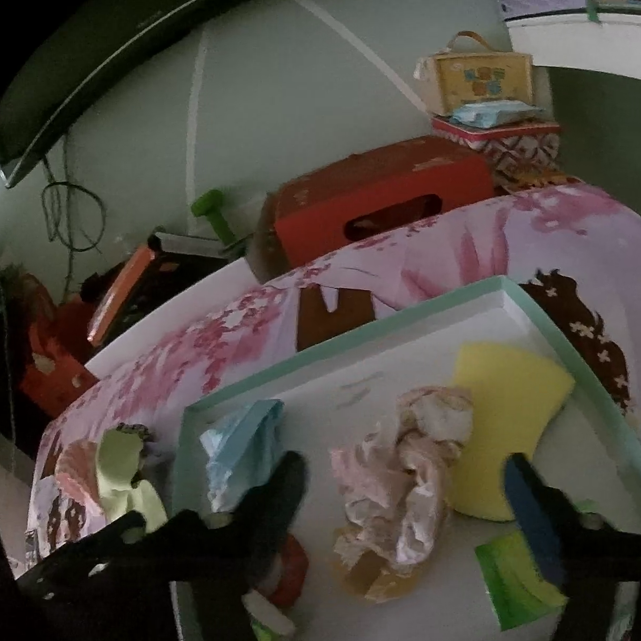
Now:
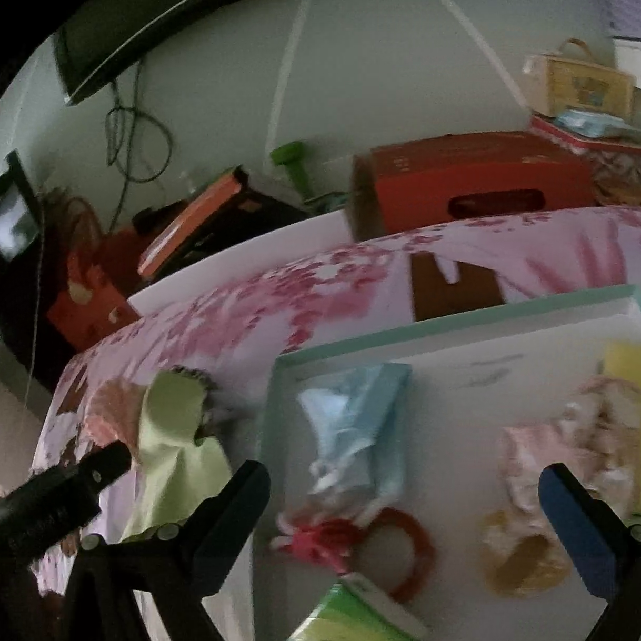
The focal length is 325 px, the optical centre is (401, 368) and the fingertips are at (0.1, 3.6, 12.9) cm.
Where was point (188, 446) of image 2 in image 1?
[130, 489]
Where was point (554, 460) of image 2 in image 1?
[355, 481]
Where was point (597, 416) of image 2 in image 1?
[401, 432]
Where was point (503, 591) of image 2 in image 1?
[357, 597]
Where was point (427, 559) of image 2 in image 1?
[293, 568]
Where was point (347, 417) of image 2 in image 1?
[217, 453]
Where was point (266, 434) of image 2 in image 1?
[179, 472]
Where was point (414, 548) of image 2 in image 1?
[282, 559]
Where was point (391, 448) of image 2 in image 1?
[260, 473]
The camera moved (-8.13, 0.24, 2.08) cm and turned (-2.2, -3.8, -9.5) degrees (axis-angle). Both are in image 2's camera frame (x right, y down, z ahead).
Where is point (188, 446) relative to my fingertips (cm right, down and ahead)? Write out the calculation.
Same point in image 1: (130, 489)
Lens distortion: too large to triangulate
Estimated depth ≈ 17.9 cm
Right of the camera ≈ -14.3 cm
Down from the camera ≈ 5.2 cm
Offset = (right, down, depth) − fingertips = (-14.3, 5.2, 17.9) − (0.1, 3.6, 12.9) = (-14.4, 1.6, 5.0) cm
Would closing now pinch that exact spot? no
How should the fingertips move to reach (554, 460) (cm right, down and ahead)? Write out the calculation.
Same point in image 1: (355, 481)
Lens distortion: too large to triangulate
Estimated depth ≈ 12.4 cm
Right of the camera ≈ 6.6 cm
Down from the camera ≈ 3.9 cm
Offset = (right, down, depth) − fingertips = (6.6, 3.9, 12.4) − (0.1, 3.6, 12.9) = (6.5, 0.3, -0.5) cm
Would closing now pinch that exact spot? no
